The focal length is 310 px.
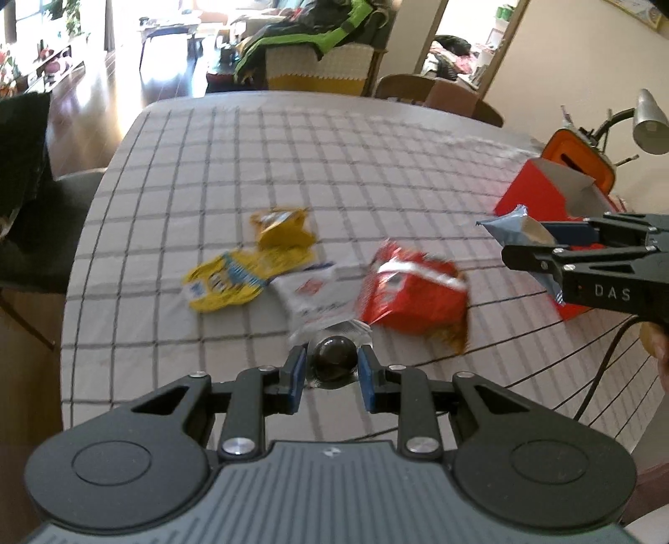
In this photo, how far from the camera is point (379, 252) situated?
0.32 metres

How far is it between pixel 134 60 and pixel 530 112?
3.86 meters

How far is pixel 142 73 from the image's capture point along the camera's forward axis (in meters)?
2.23

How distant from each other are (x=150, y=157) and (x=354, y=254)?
29.8cm

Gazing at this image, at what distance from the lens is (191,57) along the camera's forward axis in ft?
8.45

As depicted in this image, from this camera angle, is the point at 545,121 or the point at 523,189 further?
the point at 545,121

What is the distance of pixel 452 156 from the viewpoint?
515 mm

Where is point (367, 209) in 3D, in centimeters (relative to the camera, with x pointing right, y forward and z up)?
(4.4, 36.6, 8.3)

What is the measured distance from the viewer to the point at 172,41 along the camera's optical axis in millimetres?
2445

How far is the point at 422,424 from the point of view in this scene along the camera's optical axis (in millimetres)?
67

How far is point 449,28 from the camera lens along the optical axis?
2764mm

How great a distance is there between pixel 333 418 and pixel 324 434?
15 mm

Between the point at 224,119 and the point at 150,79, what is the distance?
9.393 feet

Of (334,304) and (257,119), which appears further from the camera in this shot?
(257,119)

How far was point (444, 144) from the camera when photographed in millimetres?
537

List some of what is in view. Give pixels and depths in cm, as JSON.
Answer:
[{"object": "table", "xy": [292, 168], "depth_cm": 38.2}, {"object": "red packet", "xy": [412, 288], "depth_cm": 26.8}, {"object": "dark round wrapped sweet", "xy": [336, 360], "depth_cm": 14.9}]

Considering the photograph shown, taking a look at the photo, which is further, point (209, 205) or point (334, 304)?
point (209, 205)

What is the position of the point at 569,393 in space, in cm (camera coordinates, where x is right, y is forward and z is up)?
(28.3, 27.3, -13.6)
